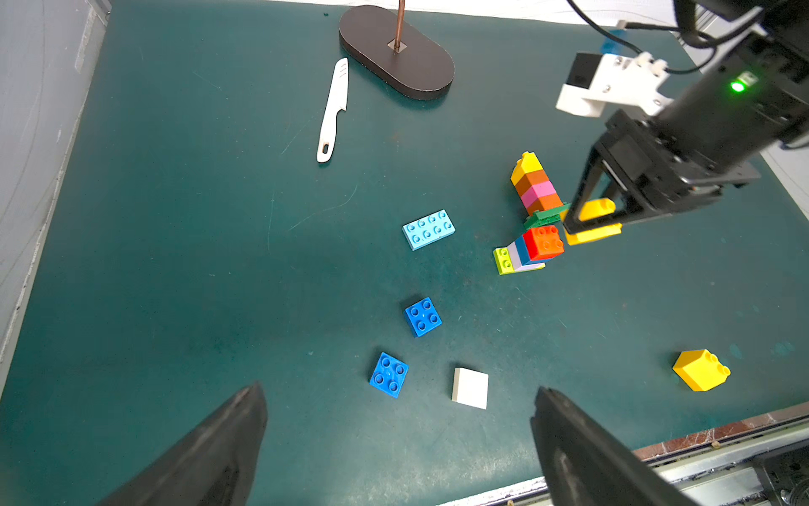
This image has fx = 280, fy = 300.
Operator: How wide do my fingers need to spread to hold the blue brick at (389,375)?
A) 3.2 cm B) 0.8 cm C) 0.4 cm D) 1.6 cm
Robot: A) 3.2 cm
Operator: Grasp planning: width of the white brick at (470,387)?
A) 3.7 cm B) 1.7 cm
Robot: A) 3.7 cm
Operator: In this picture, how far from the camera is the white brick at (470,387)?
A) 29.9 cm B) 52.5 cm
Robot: A) 29.9 cm
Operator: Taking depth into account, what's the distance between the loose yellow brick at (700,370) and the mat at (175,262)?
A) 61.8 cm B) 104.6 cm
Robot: A) 61.8 cm
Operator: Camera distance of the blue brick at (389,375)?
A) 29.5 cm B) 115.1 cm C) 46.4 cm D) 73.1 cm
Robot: A) 29.5 cm
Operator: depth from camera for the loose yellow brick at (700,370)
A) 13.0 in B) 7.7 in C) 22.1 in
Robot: A) 13.0 in
